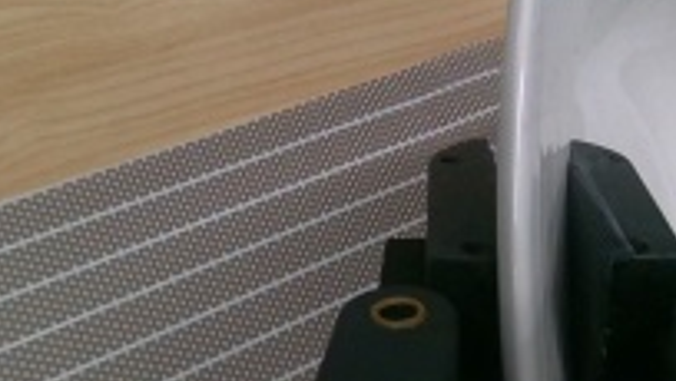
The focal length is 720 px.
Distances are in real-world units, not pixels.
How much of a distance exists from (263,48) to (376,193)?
7.5 centimetres

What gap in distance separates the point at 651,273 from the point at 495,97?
18.1 centimetres

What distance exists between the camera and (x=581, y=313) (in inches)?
3.39

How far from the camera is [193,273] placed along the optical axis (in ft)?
0.70

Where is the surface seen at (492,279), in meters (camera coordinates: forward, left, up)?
(0.081, -0.018, -0.010)

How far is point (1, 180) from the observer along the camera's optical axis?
23.6 centimetres

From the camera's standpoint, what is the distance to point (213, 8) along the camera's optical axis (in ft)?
0.89

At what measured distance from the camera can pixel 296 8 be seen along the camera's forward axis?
0.906ft

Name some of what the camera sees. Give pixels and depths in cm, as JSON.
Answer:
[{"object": "light wooden tabletop", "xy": [81, 44], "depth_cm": 25.8}]

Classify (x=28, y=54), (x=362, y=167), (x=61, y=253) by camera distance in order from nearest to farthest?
(x=61, y=253) < (x=362, y=167) < (x=28, y=54)

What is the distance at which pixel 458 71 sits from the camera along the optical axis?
0.25 metres

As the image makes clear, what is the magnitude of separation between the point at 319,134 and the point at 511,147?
158mm

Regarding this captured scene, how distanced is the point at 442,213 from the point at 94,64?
0.19 m

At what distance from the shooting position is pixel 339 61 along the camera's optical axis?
0.887ft

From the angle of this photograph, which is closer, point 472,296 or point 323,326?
point 472,296

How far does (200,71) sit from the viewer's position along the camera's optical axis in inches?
10.25

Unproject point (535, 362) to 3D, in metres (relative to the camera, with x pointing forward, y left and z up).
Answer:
(0.074, -0.021, -0.018)

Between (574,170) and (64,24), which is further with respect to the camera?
(64,24)
